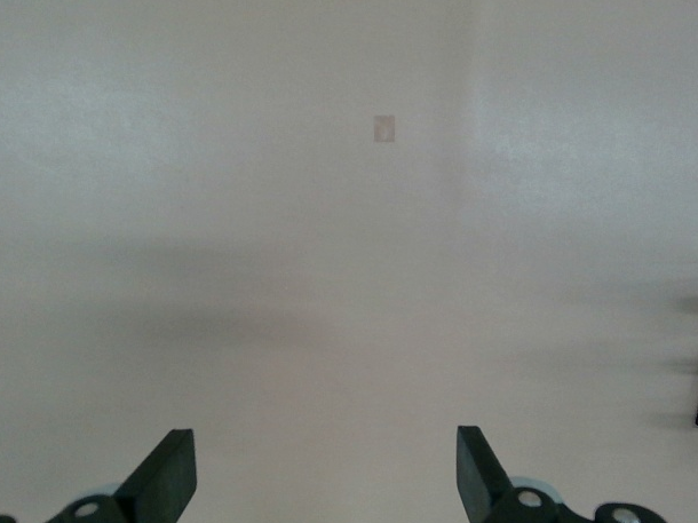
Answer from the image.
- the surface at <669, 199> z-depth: 0.51 metres
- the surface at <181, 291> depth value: 0.54 metres
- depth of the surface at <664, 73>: 0.49 metres
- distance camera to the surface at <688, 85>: 0.49 metres
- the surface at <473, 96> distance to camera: 0.49 metres
